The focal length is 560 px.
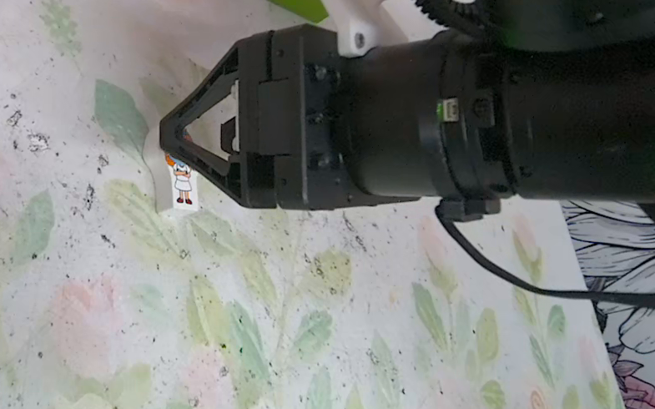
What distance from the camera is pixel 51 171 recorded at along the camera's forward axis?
24.9 cm

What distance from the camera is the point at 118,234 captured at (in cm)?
27.4

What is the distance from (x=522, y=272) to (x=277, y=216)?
0.342 meters

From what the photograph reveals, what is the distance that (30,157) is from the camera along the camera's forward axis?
24.2cm

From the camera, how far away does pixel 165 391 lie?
27.7 cm

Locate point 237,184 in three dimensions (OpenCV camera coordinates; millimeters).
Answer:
(-40, -8, 248)

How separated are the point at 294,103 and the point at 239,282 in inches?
5.73

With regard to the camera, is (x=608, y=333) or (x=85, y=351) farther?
(x=608, y=333)

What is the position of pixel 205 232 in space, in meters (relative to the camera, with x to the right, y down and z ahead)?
(-0.071, 0.015, 0.323)

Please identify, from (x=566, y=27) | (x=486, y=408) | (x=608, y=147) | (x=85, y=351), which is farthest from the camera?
(x=486, y=408)

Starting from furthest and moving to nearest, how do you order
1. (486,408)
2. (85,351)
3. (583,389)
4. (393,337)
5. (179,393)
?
1. (583,389)
2. (486,408)
3. (393,337)
4. (179,393)
5. (85,351)

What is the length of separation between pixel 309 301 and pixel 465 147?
0.633 ft

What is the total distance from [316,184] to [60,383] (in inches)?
5.41

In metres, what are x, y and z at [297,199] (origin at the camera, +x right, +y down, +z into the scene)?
(-0.013, -0.002, 0.222)

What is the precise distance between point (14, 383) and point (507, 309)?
47.0 cm

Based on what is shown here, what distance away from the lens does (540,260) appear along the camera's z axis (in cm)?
68.6

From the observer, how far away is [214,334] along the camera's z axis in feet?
1.020

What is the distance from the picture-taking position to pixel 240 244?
1.127 ft

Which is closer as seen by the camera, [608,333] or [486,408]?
[486,408]

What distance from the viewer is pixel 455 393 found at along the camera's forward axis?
487 millimetres

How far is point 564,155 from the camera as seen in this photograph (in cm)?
20.3

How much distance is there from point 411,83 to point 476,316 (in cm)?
36.1
